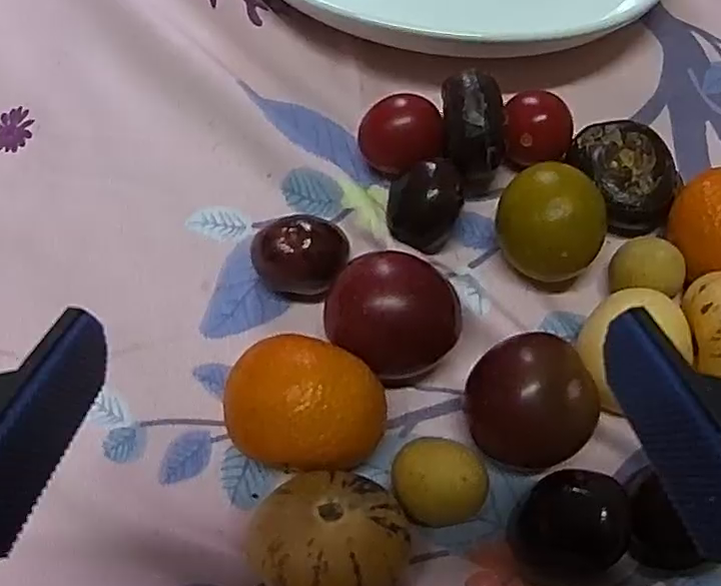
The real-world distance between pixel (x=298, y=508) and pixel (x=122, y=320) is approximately 96 mm.
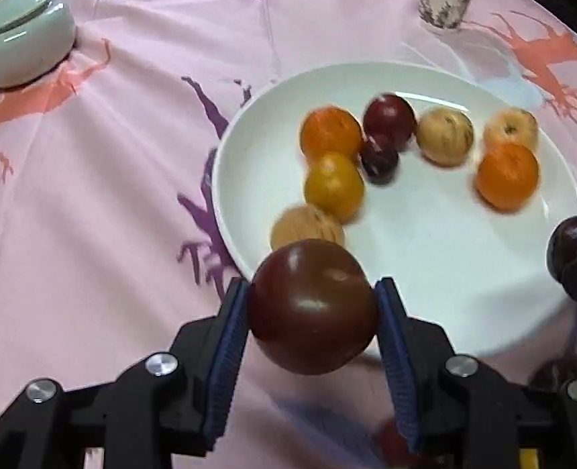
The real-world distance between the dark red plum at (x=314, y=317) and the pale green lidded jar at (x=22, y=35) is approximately 438 mm.
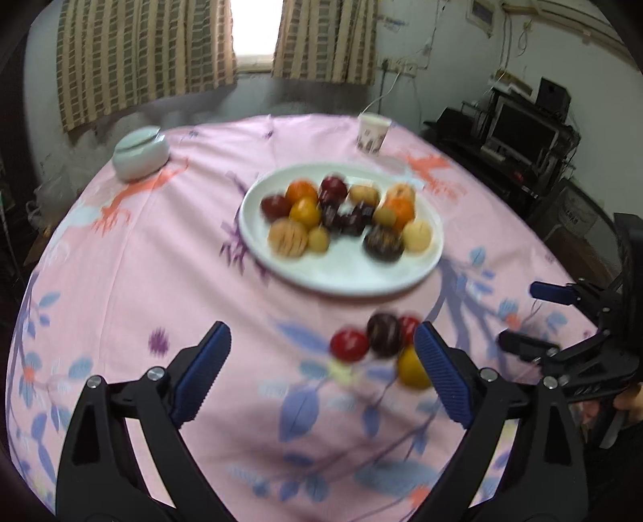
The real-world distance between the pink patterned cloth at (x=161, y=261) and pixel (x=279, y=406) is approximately 212 mm.
